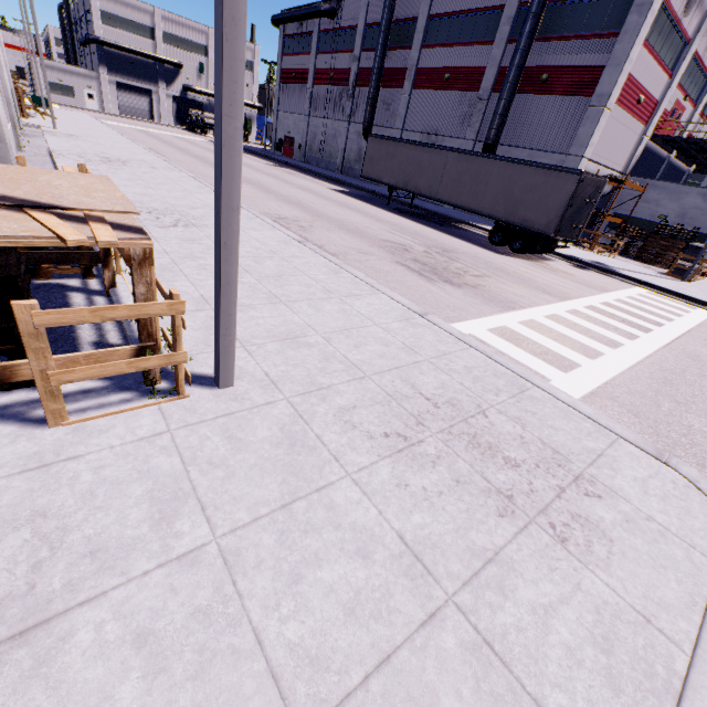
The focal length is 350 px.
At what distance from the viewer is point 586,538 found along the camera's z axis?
3.26 m

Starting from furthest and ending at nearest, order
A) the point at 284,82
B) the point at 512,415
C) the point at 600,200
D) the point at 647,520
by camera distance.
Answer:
the point at 284,82, the point at 600,200, the point at 512,415, the point at 647,520

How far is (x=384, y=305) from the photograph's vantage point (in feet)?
24.1

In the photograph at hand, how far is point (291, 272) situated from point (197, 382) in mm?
4474

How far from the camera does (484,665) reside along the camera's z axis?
226cm

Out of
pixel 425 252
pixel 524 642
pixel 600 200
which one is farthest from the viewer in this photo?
pixel 600 200

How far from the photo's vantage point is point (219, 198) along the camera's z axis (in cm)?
306

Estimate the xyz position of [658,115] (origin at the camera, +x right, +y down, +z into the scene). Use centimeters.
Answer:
(2132, -1661, 2467)

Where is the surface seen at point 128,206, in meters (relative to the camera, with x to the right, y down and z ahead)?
(-2.36, -1.55, 3.72)

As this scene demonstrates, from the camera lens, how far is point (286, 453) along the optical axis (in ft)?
11.3

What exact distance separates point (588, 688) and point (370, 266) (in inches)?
379

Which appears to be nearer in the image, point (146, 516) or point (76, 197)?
point (146, 516)

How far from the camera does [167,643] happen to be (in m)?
2.04

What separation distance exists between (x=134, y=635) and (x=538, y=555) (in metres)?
3.01

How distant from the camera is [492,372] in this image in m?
5.70

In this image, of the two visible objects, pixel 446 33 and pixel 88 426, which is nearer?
pixel 88 426

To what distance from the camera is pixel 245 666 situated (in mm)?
2025

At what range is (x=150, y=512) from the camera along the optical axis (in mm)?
2682

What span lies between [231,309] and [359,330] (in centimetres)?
280

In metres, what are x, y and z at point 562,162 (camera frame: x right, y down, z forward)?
(13.26, -12.07, 22.39)

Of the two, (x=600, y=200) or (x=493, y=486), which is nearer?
(x=493, y=486)

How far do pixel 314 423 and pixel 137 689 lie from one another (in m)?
2.35

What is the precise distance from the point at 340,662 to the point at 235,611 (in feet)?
2.35
